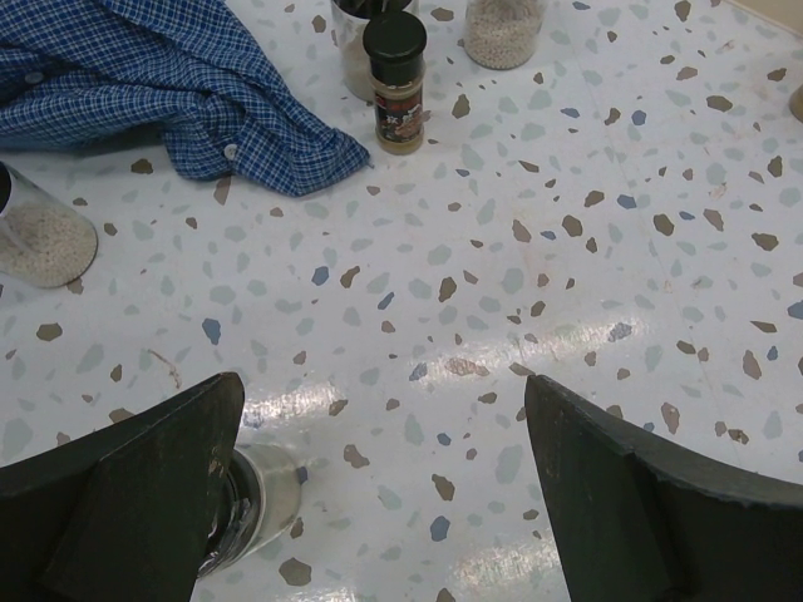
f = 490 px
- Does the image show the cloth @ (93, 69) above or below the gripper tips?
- Above.
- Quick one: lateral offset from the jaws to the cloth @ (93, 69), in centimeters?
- 23.1 cm left.
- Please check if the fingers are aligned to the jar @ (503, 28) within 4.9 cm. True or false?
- False.
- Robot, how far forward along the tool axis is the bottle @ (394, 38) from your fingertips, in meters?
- 0.247 m.
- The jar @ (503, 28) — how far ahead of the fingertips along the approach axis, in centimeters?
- 33.8 cm.
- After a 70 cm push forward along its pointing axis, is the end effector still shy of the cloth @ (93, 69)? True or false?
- False.
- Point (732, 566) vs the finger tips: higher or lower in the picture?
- Lower.
